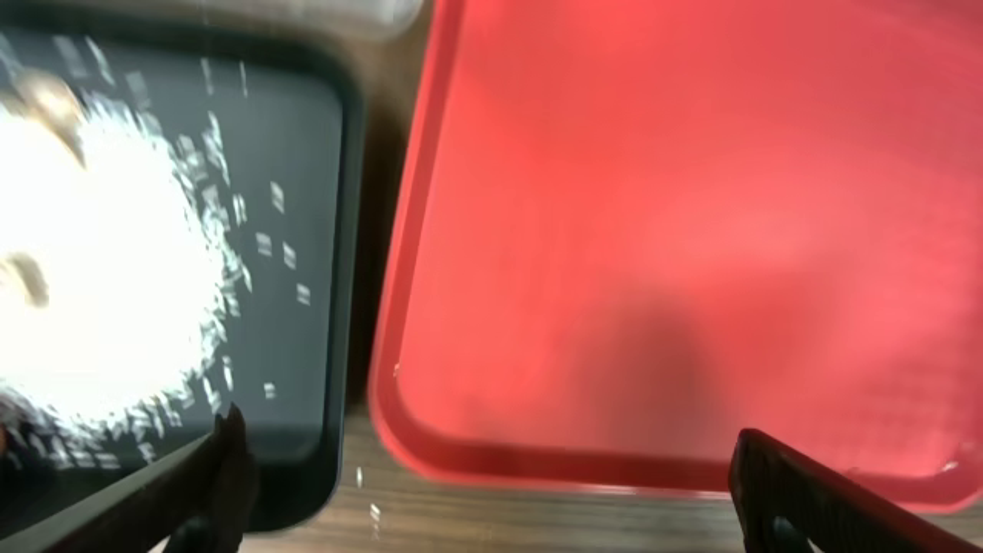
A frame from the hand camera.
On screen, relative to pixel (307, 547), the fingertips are higher.
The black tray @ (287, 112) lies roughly 174 millimeters from the fingertips.
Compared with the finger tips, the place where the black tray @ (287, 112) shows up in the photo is higher.
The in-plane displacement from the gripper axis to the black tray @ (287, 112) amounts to 85 millimeters left and 43 millimeters up.
